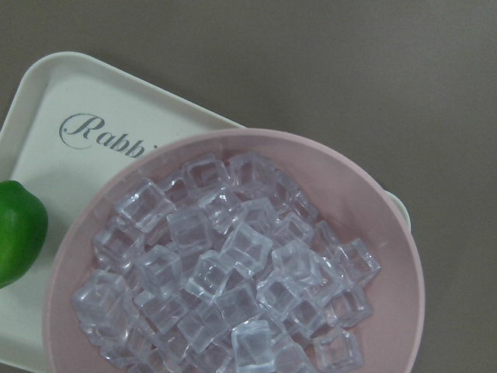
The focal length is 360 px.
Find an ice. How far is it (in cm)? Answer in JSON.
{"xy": [338, 355], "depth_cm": 23.7}
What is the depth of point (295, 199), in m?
0.245
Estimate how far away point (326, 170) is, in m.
0.206
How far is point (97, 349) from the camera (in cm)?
21.5
